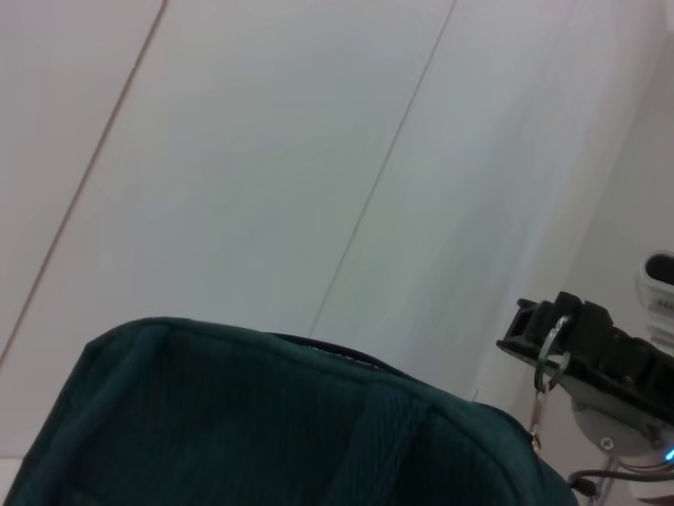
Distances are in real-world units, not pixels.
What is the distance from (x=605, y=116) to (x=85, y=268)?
119.7 centimetres

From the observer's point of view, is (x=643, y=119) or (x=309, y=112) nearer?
(x=309, y=112)

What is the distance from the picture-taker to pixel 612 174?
1579 mm

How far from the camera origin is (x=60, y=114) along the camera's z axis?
0.427 metres

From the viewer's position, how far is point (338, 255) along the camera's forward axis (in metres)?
0.749

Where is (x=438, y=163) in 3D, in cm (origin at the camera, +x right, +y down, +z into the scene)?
(14.6, -12.4, 86.4)

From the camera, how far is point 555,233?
1.376 meters

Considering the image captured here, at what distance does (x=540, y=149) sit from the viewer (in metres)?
1.140

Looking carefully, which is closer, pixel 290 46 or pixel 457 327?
pixel 290 46

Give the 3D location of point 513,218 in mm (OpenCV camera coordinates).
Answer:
(327, -67, 1150)

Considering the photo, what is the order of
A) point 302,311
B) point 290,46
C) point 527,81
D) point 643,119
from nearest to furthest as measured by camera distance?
point 290,46, point 302,311, point 527,81, point 643,119

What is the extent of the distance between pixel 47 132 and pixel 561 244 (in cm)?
123.5

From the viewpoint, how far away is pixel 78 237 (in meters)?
0.472

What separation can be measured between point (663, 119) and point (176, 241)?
1423mm

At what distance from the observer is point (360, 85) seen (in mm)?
667

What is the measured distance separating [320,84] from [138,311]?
0.272 meters

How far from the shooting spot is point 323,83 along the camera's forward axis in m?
0.621

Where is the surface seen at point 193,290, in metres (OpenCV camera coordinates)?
(-0.124, 0.031, 0.583)

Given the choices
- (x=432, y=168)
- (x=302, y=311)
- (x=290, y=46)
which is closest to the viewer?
(x=290, y=46)

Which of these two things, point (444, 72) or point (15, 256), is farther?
point (444, 72)

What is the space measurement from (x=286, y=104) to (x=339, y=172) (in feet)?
0.405

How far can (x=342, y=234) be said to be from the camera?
0.742 metres

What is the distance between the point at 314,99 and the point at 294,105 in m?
0.028
